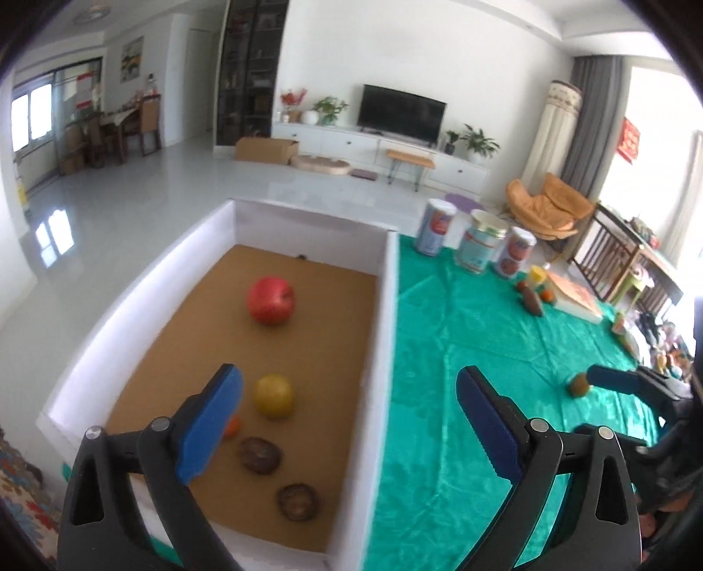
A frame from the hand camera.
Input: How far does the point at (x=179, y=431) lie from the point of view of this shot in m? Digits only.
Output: 0.061
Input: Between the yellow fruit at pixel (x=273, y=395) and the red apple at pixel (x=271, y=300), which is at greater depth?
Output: red apple
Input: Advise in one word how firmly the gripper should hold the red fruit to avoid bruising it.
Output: Gently
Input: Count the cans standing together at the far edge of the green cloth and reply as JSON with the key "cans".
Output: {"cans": 3}
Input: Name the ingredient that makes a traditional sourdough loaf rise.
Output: A sourdough starter
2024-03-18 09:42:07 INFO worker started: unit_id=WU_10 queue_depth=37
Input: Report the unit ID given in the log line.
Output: The unit ID is WU_10
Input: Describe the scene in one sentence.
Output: A gripper hovers over a table with a green cloth and an open white box holding several fruits, in a bright living room with a television in the background.
